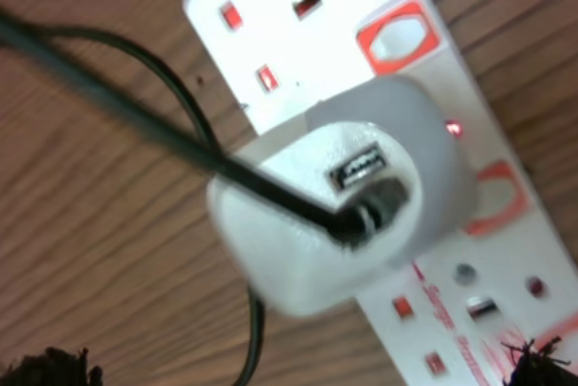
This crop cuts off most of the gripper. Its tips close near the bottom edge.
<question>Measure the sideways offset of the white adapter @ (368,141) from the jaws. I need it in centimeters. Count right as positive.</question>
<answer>1.6</answer>
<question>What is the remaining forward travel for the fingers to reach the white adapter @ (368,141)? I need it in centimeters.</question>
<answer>2.8</answer>
